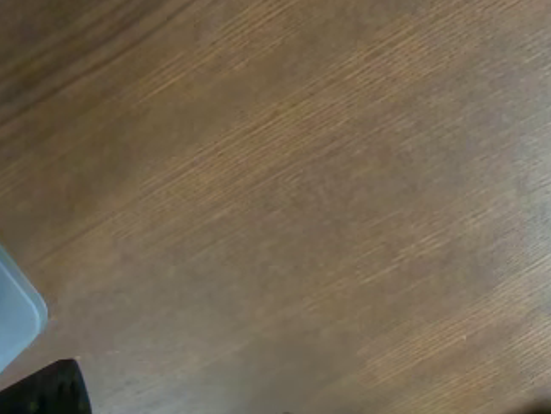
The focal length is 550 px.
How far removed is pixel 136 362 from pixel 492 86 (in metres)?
0.267

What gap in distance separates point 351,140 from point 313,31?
0.202 ft

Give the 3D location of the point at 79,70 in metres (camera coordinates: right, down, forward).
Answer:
(-0.107, -0.076, 0.321)

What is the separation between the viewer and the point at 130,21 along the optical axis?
0.309 meters

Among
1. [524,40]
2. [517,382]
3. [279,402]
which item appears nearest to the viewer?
[524,40]

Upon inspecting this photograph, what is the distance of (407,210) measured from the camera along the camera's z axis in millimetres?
304

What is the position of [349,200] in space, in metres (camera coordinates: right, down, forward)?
(0.042, -0.004, 0.309)

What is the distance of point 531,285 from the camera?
300 millimetres

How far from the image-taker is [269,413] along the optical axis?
349mm

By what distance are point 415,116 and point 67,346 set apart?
0.254 m

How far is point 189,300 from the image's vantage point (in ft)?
1.120

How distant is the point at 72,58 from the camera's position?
320 millimetres

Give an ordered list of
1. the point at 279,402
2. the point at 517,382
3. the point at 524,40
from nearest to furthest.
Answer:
the point at 524,40
the point at 517,382
the point at 279,402

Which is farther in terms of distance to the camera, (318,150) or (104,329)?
(104,329)

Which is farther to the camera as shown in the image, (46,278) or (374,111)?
(46,278)

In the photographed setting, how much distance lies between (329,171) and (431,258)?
0.251 ft

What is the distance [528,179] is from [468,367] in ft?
0.383

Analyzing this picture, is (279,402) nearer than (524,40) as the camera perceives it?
No

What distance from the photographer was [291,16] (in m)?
0.292

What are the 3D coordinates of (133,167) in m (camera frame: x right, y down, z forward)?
(-0.079, -0.023, 0.328)

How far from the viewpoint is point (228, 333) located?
34.1 cm

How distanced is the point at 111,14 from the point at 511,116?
223 millimetres

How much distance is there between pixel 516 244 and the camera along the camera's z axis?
0.971 ft
